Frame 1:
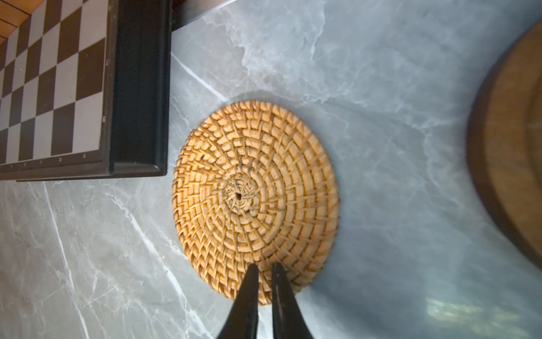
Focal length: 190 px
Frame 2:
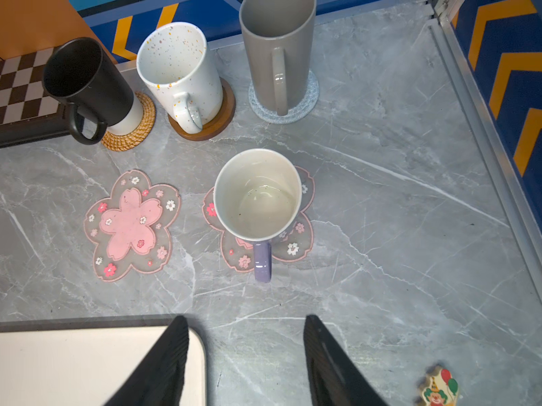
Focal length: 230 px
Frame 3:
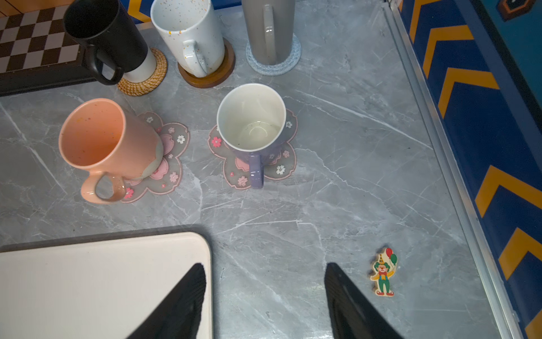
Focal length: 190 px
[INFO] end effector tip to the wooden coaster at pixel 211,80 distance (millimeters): 335
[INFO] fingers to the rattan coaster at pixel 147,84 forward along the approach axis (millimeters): 332
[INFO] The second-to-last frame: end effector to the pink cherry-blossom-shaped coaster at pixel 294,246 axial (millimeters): 166
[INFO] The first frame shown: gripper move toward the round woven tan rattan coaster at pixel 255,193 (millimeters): left: 4, then up: 28, then forward: 24
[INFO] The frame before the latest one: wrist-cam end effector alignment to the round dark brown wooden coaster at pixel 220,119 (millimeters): left: 34, then up: 29
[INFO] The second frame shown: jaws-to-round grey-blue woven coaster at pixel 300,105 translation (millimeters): right: 85, then up: 49, then forward: 290
